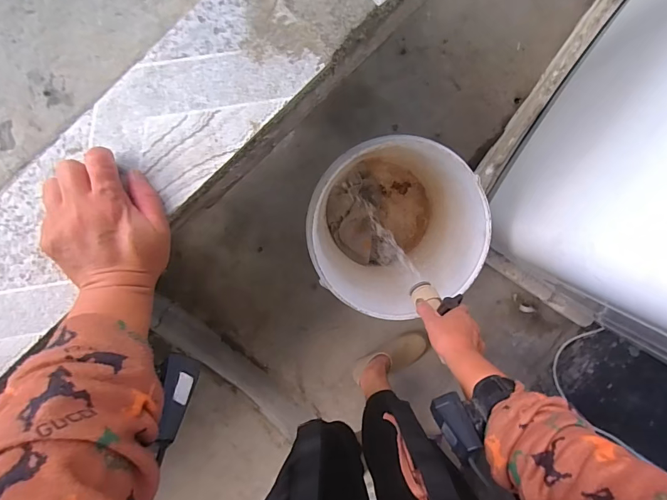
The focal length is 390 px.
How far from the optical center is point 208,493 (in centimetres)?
121.4

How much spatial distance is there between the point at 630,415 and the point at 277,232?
921mm

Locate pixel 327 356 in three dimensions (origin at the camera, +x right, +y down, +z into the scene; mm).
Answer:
(-13, 304, 1114)

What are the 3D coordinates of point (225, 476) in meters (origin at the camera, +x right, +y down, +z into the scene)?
(-0.316, 0.678, 1.194)

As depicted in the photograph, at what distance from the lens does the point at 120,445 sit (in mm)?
237

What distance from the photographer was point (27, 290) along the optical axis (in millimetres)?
367

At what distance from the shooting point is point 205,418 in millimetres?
1170

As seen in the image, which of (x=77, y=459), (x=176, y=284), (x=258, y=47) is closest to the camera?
(x=77, y=459)

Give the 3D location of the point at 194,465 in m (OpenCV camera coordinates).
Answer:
(-0.410, 0.647, 1.205)

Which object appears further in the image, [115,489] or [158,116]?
[158,116]

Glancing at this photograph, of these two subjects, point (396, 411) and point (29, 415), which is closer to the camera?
point (29, 415)

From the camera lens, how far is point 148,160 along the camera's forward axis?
349 mm

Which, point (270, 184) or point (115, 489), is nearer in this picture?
point (115, 489)

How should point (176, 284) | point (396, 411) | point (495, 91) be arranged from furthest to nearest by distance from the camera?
point (176, 284)
point (495, 91)
point (396, 411)

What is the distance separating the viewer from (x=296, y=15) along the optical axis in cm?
32.4

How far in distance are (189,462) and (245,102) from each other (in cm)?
120.6

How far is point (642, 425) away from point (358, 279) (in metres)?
0.674

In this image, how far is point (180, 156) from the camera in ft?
1.137

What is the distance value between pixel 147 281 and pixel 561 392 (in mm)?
1027

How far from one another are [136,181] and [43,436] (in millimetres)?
193

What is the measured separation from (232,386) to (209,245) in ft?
1.336

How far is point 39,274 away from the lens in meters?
0.366

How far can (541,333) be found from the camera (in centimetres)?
104.9
